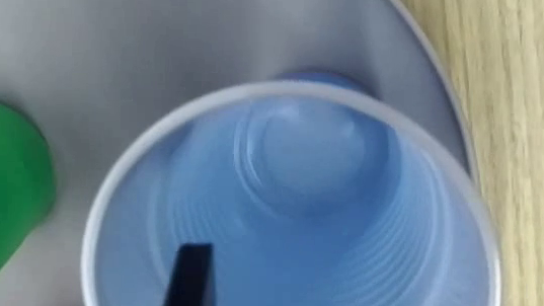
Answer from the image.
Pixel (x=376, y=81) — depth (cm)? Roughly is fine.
Pixel (x=376, y=81) sits about 26 centimetres away.
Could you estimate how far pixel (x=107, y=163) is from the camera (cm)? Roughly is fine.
It's roughly 29 centimetres from the lens.
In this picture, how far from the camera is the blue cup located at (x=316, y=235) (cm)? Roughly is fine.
About 26 centimetres.
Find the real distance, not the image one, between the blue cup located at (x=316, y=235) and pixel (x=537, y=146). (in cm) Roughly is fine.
I get 9 centimetres.
